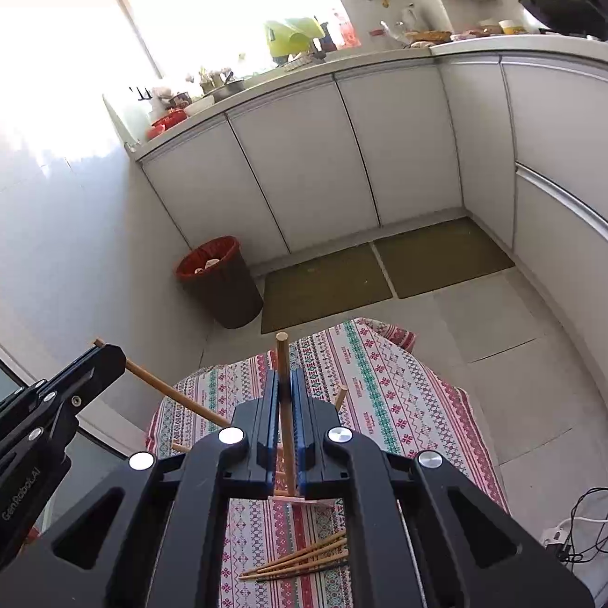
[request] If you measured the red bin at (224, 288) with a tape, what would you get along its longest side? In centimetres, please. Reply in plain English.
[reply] The true length of the red bin at (224, 288), not its pixel size, is 36.9 cm.
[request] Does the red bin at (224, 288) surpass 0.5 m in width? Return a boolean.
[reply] False
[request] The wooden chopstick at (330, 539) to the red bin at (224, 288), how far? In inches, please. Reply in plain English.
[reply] distance from the wooden chopstick at (330, 539) to the red bin at (224, 288) is roughly 33.8 in
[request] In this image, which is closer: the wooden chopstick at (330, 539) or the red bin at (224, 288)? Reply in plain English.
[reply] Between the wooden chopstick at (330, 539) and the red bin at (224, 288), the one closer to the camera is the wooden chopstick.
